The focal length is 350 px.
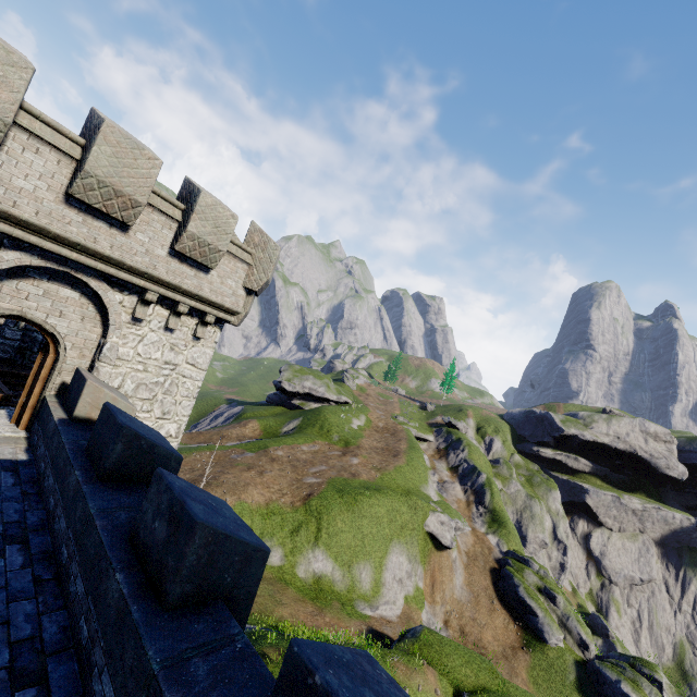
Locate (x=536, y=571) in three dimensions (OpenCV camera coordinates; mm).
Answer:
(18092, 21449, 33562)

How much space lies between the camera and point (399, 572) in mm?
29422

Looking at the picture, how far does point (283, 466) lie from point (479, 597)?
21614 millimetres

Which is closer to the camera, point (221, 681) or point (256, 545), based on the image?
point (221, 681)

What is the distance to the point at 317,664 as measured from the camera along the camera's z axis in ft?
7.91

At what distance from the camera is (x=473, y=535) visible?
3819 centimetres

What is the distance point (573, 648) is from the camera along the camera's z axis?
28500 millimetres

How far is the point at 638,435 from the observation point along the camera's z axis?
194 feet

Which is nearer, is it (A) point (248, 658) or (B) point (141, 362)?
(A) point (248, 658)

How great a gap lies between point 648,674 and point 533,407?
5355 cm

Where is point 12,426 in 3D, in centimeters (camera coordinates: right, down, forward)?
(-849, 197, 880)

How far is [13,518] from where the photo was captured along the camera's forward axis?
571 centimetres

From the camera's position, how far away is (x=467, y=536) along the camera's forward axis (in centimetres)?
3791

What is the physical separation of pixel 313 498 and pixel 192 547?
29115mm

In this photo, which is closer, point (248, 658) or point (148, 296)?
point (248, 658)

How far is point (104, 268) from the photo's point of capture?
8.70 meters

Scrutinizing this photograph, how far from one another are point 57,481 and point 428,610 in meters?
32.5

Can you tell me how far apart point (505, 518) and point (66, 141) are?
157ft

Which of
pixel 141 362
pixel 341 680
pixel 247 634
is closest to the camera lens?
pixel 341 680

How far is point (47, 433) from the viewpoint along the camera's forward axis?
7.55m

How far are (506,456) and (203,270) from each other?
6329cm

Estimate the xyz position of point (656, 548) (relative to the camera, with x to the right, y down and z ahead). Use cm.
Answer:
(4811, 3125, 5450)

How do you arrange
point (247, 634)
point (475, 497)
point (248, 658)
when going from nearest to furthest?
1. point (248, 658)
2. point (247, 634)
3. point (475, 497)
